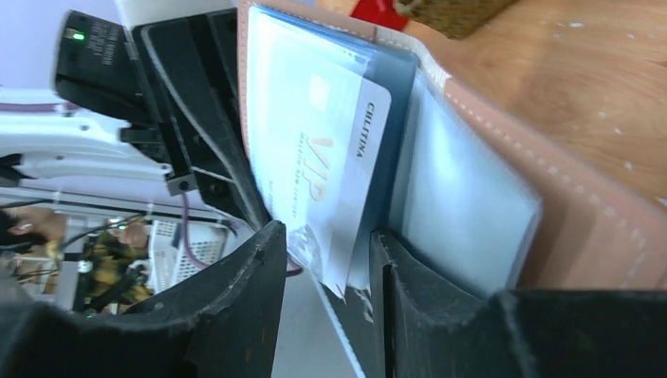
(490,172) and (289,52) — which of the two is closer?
(490,172)

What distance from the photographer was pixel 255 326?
10.3 cm

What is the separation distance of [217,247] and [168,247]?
18.7cm

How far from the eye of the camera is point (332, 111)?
0.12 metres

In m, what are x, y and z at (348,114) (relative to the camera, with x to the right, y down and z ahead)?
(0.004, -0.022, 0.118)

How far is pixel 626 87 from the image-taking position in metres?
0.22

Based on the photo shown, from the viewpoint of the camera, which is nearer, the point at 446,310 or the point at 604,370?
the point at 604,370

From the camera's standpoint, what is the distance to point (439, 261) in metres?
0.11

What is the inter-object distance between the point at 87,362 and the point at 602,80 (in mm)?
277

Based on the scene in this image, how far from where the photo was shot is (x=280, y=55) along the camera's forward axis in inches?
5.29

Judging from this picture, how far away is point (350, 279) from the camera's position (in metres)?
0.15

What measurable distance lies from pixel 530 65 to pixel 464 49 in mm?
74

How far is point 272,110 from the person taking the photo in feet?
0.49

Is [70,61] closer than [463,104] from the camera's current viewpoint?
No

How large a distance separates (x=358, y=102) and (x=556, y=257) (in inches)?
2.48

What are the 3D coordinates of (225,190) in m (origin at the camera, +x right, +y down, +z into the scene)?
(-0.061, 0.001, 0.232)

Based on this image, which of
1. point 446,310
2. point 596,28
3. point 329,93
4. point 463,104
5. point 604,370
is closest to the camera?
point 604,370

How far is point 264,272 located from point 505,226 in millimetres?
63

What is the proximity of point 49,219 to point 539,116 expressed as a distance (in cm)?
85.8

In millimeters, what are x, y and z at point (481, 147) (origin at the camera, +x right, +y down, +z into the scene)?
(32, -9, 88)

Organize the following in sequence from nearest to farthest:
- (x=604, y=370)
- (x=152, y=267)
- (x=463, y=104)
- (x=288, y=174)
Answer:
(x=604, y=370)
(x=463, y=104)
(x=288, y=174)
(x=152, y=267)

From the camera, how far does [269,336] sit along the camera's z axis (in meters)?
0.12

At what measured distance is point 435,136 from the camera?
0.334 ft
